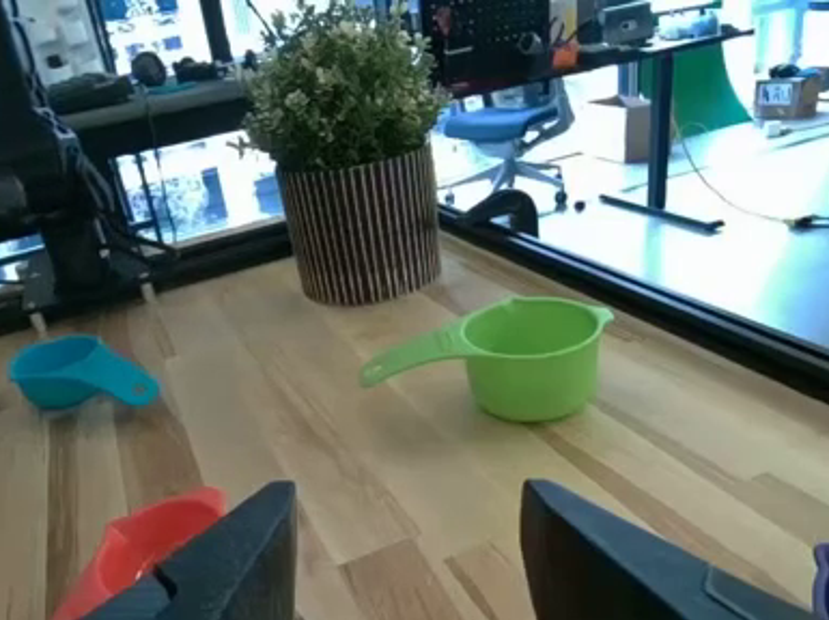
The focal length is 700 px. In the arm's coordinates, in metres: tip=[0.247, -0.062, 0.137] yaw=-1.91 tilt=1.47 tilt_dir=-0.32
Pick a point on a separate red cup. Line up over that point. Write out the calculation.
Separate red cup: at (145, 537)
Where the gripper would land: below the picture
Error right in the picture ~ -0.128 m
Error up in the picture ~ 0.169 m
Picture right, in the arm's axes = (cos(yaw), sin(yaw)) = (cos(-1.91), sin(-1.91)) = (-0.333, -0.943)
Picture up, in the arm's axes = (-sin(yaw), cos(yaw)) = (0.943, -0.333)
Move = error right * picture right + error up * picture up = -0.128 * (-0.333, -0.943) + 0.169 * (0.943, -0.333) = (0.202, 0.064) m
New position = tip + move = (0.247, -0.062) + (0.202, 0.064) = (0.449, 0.002) m
Length of the move = sqrt(0.202**2 + 0.064**2) = 0.212 m
Lined up already (within 0.02 m)? 0.212 >= 0.02, so no
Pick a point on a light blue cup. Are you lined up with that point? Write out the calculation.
Light blue cup: at (67, 369)
Where the gripper would land: below the picture
Error right in the picture ~ -0.231 m
Error up in the picture ~ 0.354 m
Picture right, in the arm's axes = (cos(yaw), sin(yaw)) = (cos(-1.91), sin(-1.91)) = (-0.333, -0.943)
Picture up, in the arm's axes = (-sin(yaw), cos(yaw)) = (0.943, -0.333)
Move = error right * picture right + error up * picture up = -0.231 * (-0.333, -0.943) + 0.354 * (0.943, -0.333) = (0.411, 0.100) m
New position = tip + move = (0.247, -0.062) + (0.411, 0.100) = (0.658, 0.038) m
Length of the move = sqrt(0.411**2 + 0.100**2) = 0.423 m
Lined up (within 0.02 m)? 0.423 >= 0.02, so no
